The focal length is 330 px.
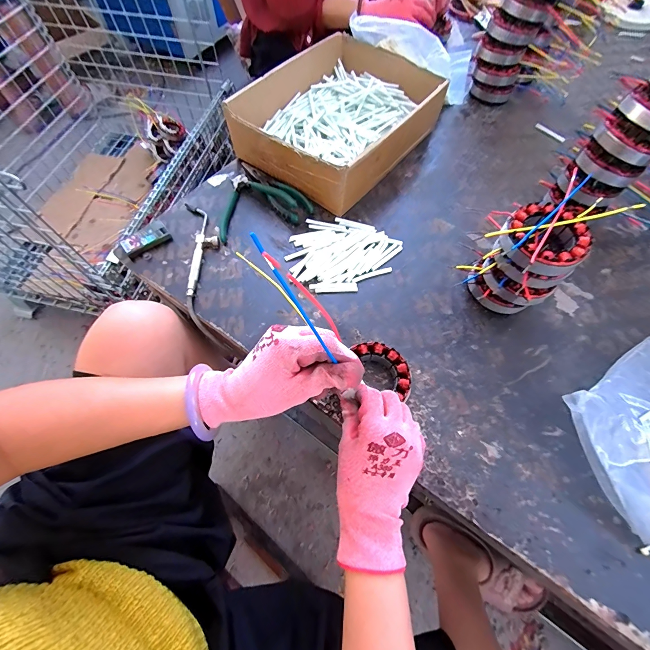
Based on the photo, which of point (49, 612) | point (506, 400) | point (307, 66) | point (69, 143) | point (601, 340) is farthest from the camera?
point (69, 143)

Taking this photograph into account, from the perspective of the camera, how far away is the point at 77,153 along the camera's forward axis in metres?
1.244

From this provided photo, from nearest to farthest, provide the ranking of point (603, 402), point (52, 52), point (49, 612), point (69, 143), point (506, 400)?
point (49, 612), point (603, 402), point (506, 400), point (52, 52), point (69, 143)

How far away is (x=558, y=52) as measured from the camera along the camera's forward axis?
66.6 cm

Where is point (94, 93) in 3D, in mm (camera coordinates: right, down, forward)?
(-859, -862, 1210)

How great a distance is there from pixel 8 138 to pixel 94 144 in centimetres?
25.1

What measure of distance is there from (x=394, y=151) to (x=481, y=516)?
20.17 inches

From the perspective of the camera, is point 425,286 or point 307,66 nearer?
point 425,286

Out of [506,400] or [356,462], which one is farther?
[506,400]

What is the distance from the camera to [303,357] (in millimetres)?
263

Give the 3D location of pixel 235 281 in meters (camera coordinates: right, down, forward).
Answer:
(-0.126, -0.061, 0.462)

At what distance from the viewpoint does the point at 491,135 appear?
63.1 cm

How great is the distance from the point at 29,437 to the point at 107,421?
0.051m

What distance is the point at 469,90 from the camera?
673 millimetres

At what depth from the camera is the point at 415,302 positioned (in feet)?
1.495

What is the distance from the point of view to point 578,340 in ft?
1.424

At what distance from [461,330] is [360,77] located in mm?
532

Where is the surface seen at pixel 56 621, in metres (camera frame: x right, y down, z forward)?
(-0.204, 0.225, 0.247)

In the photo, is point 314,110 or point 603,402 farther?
point 314,110

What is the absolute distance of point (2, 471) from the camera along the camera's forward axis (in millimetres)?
257

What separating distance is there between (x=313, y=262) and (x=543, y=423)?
35.4 cm

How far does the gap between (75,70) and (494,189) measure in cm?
144.0

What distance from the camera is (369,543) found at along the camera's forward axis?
25.8 cm
